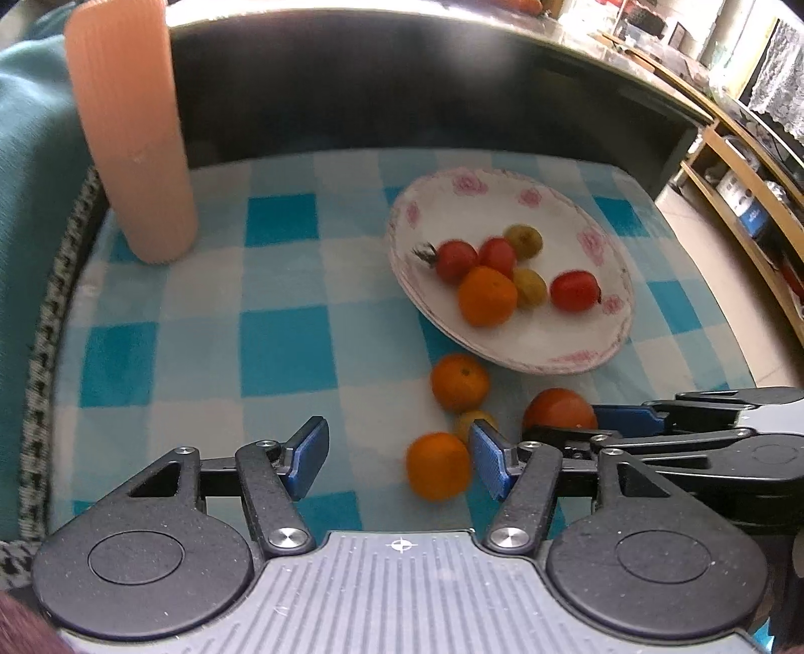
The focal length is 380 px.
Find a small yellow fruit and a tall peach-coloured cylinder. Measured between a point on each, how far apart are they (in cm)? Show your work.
Small yellow fruit: at (531, 289), depth ≈ 23.0 cm
Tall peach-coloured cylinder: at (118, 128), depth ≈ 13.0 cm
Difference in the image plane ≈ 24.3 cm
Depth difference = 23.0 - 13.0 = 10.0 cm
Straight-line distance = √(difference in the image plane² + depth difference²) = √(24.3² + 10.0²) = 26.3 cm
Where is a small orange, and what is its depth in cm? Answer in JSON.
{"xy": [436, 462], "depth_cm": 16.6}
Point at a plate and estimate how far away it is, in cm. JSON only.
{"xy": [462, 202], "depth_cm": 27.8}
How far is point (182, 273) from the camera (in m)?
0.225
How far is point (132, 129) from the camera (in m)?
0.136
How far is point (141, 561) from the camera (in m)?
0.047
